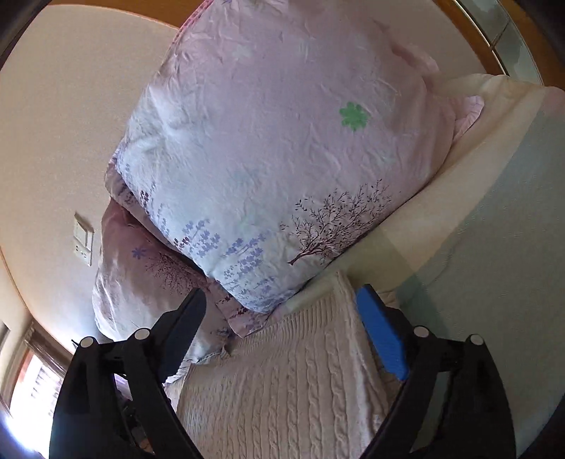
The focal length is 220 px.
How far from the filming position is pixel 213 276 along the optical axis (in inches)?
12.57

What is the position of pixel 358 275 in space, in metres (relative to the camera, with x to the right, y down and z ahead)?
(0.081, 0.047, 0.217)

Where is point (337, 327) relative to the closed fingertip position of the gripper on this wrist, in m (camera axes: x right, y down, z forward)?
(0.053, 0.059, 0.066)

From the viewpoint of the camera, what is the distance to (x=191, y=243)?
0.904 feet

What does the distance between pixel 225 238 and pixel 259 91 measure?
0.162 meters

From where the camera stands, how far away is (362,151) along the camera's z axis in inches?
6.65

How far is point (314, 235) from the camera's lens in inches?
8.98

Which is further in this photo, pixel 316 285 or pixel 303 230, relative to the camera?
pixel 316 285

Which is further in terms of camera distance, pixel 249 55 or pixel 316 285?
pixel 316 285

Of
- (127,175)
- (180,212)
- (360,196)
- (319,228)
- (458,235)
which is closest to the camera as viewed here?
(458,235)

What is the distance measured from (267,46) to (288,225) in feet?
0.577

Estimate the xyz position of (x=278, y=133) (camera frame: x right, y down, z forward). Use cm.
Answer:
(-0.3, -8.0, 16.9)

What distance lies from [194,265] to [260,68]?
333 millimetres

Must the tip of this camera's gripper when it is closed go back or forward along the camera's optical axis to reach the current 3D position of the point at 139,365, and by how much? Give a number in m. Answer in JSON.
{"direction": "back", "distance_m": 0.078}

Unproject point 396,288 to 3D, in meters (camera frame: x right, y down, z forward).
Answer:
(0.102, 0.053, 0.172)

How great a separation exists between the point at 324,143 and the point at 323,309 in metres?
0.172

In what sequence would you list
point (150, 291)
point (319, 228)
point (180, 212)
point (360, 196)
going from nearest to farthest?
point (360, 196), point (319, 228), point (180, 212), point (150, 291)

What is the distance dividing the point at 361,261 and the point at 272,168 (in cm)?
13.4

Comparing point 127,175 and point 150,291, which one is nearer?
point 127,175

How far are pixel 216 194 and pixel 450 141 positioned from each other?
266mm

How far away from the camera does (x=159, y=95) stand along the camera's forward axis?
0.618ft

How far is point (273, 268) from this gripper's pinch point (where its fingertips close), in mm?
137

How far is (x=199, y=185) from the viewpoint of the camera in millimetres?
217

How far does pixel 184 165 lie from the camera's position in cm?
21.4

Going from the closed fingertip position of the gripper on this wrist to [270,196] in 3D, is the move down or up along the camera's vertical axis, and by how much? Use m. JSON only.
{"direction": "up", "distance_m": 0.068}

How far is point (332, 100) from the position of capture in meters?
0.151

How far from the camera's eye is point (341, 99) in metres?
0.149
